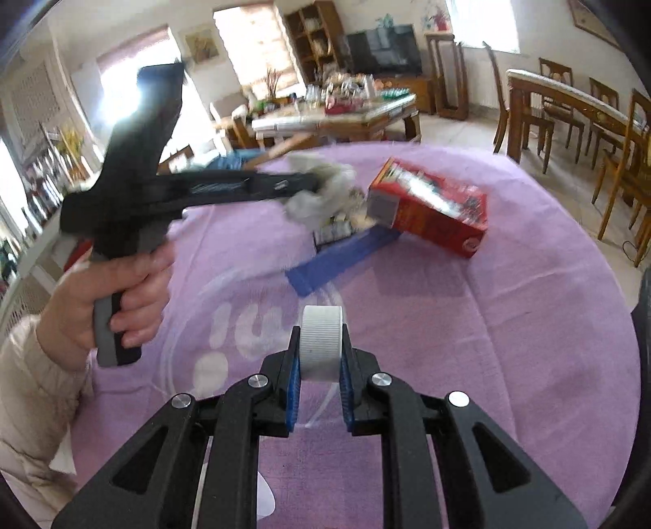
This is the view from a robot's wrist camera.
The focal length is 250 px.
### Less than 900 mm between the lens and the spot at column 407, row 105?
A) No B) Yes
A

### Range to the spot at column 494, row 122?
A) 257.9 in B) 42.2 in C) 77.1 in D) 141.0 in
C

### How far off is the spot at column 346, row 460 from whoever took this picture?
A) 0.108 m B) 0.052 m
A

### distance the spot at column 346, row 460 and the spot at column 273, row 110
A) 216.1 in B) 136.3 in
B

